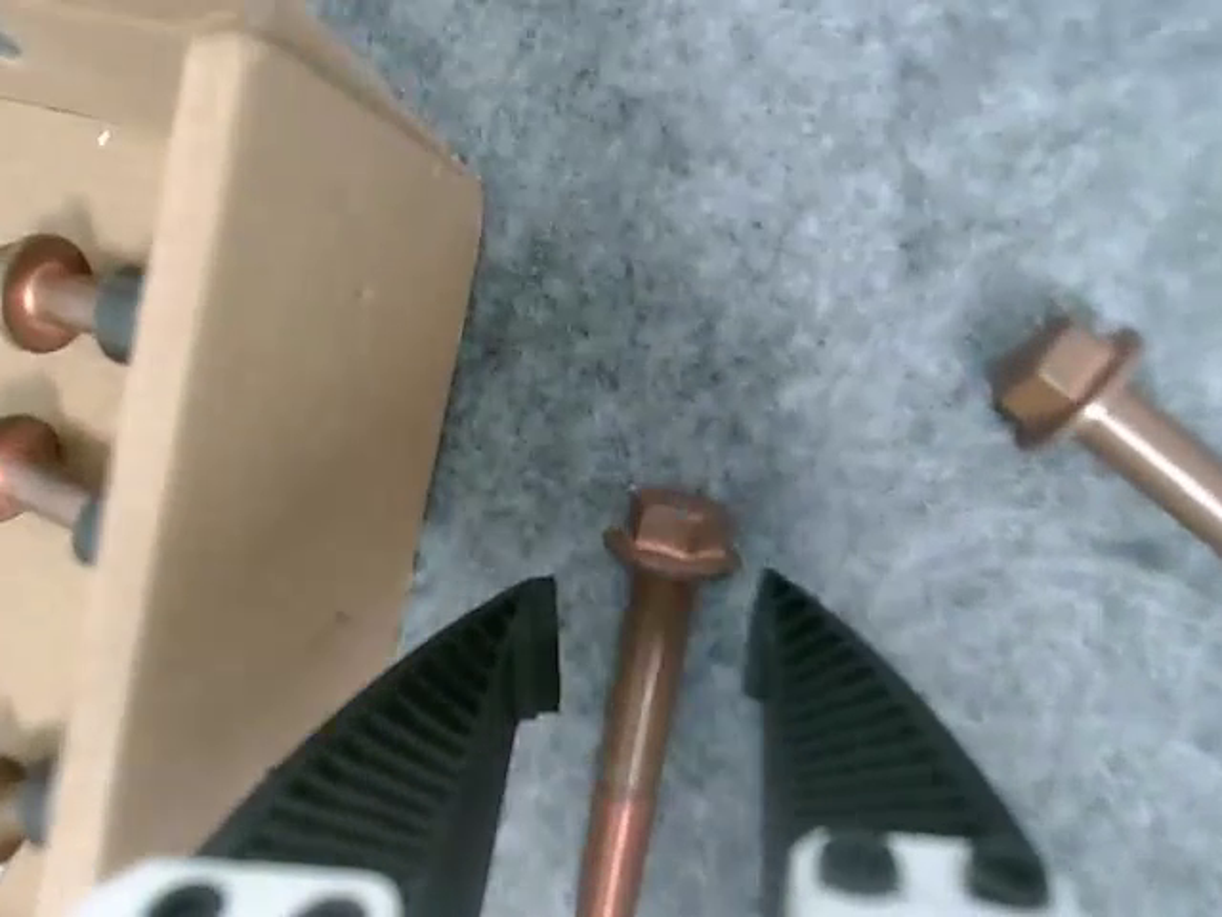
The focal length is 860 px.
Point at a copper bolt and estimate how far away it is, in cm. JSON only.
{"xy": [648, 726], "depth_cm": 12.7}
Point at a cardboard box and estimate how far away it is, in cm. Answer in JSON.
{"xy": [289, 383], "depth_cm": 9.5}
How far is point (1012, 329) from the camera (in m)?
0.121
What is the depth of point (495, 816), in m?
0.105
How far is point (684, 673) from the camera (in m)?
0.133
